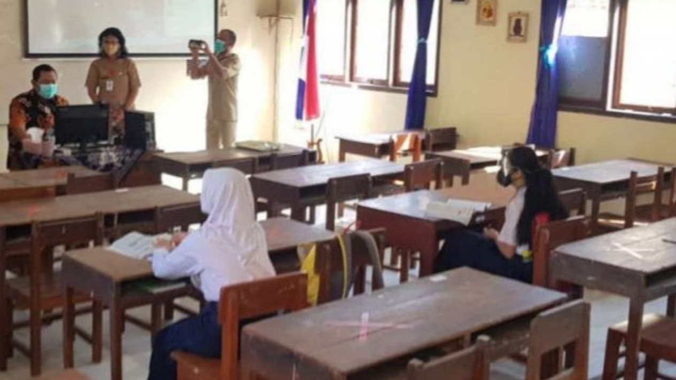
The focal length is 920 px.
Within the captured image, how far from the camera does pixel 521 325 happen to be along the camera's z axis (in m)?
3.31

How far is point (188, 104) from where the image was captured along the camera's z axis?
9.73 metres

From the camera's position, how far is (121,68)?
25.0ft

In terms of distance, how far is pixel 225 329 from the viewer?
3.11 meters

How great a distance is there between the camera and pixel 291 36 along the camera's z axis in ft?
33.7

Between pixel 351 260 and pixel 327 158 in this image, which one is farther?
pixel 327 158

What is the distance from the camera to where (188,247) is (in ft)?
11.4

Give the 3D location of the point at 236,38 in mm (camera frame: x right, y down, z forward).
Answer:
(-1074, -1606, 9742)

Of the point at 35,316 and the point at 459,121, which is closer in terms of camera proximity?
the point at 35,316

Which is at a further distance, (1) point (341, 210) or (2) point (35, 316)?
(1) point (341, 210)

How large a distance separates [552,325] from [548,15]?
5396 millimetres

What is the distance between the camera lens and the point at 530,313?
3.27 meters

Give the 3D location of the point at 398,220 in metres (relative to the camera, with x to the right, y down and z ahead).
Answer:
(0.32, 0.16, 4.82)

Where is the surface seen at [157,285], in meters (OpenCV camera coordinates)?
(-0.72, 0.38, 3.67)

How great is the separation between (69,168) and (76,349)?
5.55 feet

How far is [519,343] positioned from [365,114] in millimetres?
6398

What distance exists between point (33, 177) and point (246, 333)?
3.15 m

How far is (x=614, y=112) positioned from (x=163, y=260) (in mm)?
4975

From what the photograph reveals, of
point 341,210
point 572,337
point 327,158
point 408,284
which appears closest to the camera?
point 572,337

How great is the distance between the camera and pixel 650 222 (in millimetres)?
6617

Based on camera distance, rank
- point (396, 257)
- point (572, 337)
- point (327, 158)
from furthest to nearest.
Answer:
1. point (327, 158)
2. point (396, 257)
3. point (572, 337)

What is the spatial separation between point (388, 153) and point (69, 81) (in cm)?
319

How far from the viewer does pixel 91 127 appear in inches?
251
